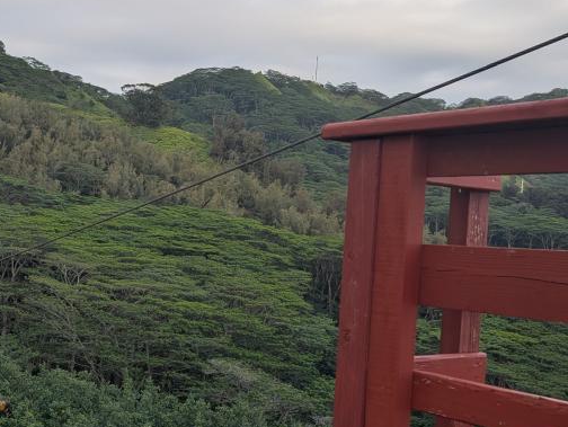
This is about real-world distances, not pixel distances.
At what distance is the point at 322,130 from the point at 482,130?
39 cm

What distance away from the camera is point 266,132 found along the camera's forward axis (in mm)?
31445

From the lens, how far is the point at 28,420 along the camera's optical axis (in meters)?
11.0

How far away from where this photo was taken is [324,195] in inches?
1005

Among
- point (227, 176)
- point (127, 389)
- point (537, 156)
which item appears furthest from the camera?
point (227, 176)

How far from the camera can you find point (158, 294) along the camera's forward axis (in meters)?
15.5

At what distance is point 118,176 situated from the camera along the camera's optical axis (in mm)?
21059

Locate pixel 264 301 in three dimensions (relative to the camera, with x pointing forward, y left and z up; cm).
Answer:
(1581, 42, -183)

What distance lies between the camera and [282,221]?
2193 centimetres

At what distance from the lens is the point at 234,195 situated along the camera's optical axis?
23408mm

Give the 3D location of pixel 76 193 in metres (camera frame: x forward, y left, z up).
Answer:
(19.91, 5.56, 0.56)

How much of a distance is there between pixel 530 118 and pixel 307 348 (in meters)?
14.1

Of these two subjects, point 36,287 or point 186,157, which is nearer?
point 36,287

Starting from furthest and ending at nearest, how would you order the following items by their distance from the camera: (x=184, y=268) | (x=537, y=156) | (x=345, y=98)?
(x=345, y=98)
(x=184, y=268)
(x=537, y=156)

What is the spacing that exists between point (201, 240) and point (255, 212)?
4.34m

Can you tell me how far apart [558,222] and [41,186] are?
1274cm

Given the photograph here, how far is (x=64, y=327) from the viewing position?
14.5 m

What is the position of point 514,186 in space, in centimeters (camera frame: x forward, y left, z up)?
(2296, -645, 71)

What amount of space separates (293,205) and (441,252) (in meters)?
21.8

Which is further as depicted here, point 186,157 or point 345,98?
point 345,98

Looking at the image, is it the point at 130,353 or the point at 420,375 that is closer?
the point at 420,375

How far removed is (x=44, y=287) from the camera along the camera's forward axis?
15094 millimetres

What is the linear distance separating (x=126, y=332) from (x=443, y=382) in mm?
13609
